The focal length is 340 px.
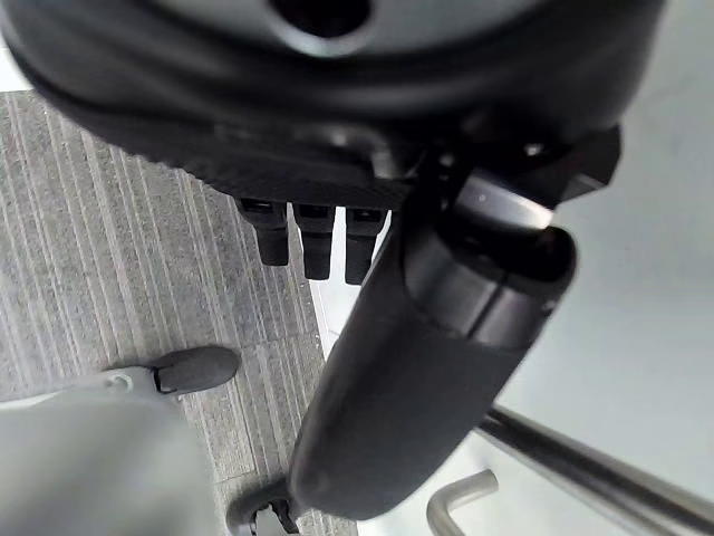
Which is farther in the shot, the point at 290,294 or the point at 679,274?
the point at 290,294

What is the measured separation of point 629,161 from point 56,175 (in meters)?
0.703

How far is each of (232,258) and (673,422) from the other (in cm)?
57.3

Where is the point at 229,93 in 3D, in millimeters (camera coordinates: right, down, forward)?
(-19, -24, 44)

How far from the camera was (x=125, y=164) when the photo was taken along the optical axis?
1.747 feet

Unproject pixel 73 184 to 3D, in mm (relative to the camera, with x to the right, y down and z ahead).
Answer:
(-460, -145, 516)

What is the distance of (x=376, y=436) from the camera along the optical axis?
0.062 meters

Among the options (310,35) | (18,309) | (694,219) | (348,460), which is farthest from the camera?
(18,309)

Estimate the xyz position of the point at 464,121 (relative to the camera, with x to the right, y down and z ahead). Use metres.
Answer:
(0.013, -0.023, 0.048)

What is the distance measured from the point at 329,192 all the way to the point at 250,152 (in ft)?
0.078

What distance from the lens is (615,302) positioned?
5.66 inches

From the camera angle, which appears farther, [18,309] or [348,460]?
[18,309]

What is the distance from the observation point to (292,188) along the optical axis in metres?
0.072

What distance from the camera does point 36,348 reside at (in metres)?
0.501

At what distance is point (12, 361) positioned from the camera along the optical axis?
49.2cm

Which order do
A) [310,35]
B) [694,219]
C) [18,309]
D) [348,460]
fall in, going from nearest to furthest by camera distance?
[310,35] → [348,460] → [694,219] → [18,309]

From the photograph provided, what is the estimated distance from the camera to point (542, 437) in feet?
0.332

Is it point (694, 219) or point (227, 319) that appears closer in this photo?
point (694, 219)

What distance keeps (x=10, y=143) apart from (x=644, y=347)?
0.777m

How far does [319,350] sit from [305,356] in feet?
0.092

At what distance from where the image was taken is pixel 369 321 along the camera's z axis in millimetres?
55

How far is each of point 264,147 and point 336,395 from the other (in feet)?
0.148

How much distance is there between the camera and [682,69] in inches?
4.36
